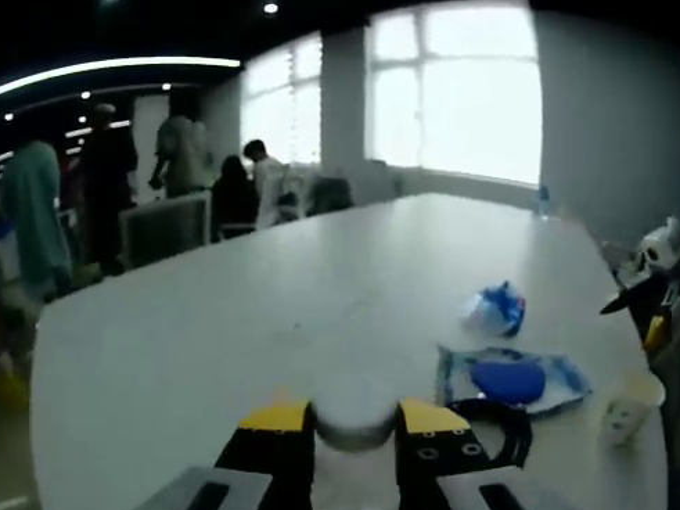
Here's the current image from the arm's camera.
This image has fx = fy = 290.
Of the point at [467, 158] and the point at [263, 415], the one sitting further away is the point at [467, 158].
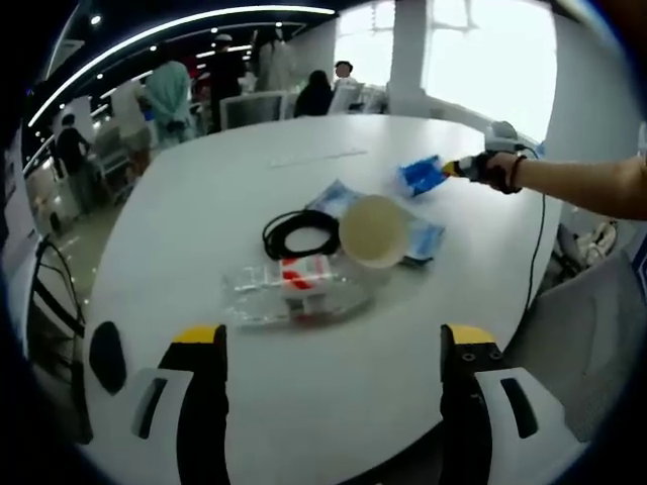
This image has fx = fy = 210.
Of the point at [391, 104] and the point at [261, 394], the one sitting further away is the point at [391, 104].
